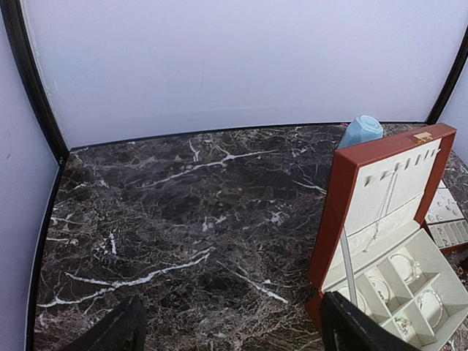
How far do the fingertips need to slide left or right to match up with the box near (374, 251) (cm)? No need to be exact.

Just about 20 cm right.

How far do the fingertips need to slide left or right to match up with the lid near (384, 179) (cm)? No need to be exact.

Just about 16 cm right.

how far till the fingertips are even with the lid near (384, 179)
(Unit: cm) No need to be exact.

15 cm along the approach axis.

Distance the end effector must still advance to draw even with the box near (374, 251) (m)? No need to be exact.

About 0.17 m.

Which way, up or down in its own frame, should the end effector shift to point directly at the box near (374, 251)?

It's down in the gripper's frame.

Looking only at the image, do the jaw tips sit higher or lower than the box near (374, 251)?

The jaw tips are lower in the image.

